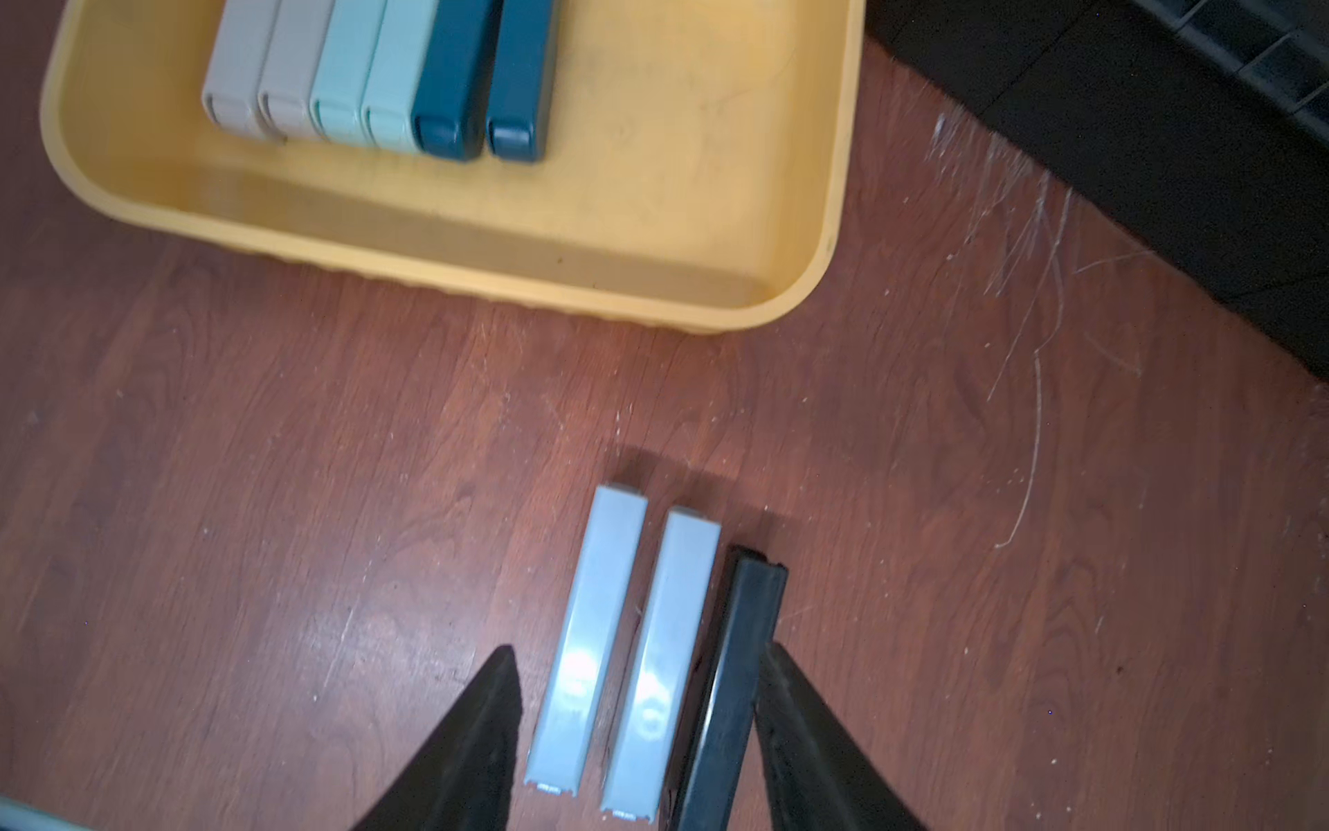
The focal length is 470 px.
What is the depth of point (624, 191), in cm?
28.1
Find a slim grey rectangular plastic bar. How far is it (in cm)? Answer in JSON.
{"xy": [556, 760], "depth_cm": 21.5}
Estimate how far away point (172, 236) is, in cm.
25.8
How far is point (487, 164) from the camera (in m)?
0.28
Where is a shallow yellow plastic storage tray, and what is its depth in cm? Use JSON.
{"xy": [671, 220], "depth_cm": 28.1}
